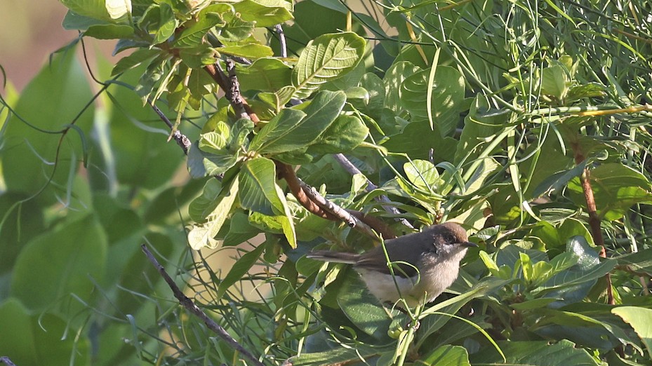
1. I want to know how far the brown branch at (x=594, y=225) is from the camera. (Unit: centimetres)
73.0 centimetres.
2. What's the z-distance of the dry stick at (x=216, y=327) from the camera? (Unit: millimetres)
729 millimetres.
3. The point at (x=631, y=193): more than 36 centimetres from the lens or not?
Yep.
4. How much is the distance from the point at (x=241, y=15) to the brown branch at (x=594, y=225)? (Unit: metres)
0.238 metres.
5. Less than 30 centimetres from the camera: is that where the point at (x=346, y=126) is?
Nope.
